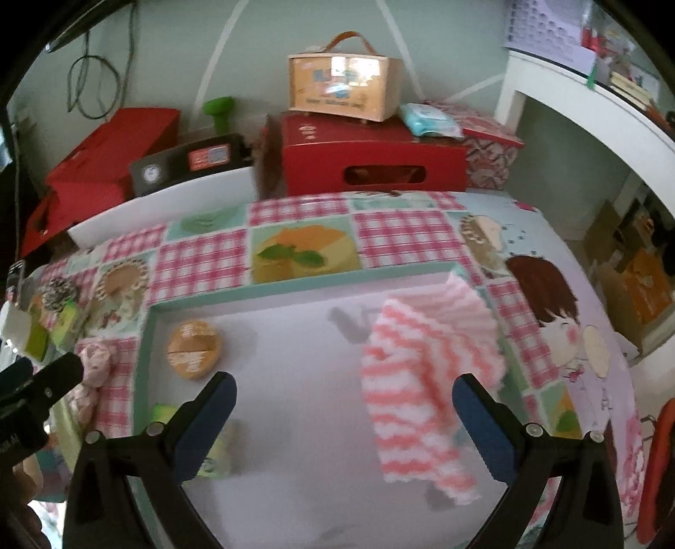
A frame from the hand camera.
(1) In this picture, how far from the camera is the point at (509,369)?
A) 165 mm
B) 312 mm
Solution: A) 165 mm
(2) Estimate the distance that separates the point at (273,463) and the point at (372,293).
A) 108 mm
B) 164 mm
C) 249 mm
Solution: B) 164 mm
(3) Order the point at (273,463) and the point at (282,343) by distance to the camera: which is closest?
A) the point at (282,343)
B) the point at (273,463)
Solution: B) the point at (273,463)
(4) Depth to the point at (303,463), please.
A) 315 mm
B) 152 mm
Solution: B) 152 mm
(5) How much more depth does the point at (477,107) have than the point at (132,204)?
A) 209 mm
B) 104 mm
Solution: A) 209 mm
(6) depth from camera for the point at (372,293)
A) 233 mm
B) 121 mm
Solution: A) 233 mm
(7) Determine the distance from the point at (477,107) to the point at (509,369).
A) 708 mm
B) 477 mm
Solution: A) 708 mm
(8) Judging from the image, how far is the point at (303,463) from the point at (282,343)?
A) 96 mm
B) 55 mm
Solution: A) 96 mm
